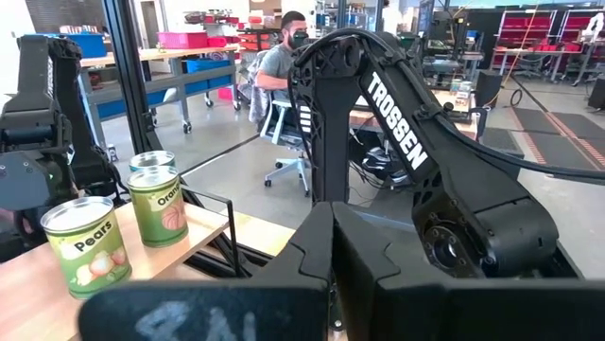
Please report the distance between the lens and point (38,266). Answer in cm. Estimated at 40.2 centimetres.
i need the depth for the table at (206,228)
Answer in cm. It's roughly 49.2 centimetres from the lens.
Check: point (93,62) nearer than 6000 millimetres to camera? yes
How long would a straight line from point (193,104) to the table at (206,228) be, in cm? approx 507.6 centimetres
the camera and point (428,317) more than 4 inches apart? no
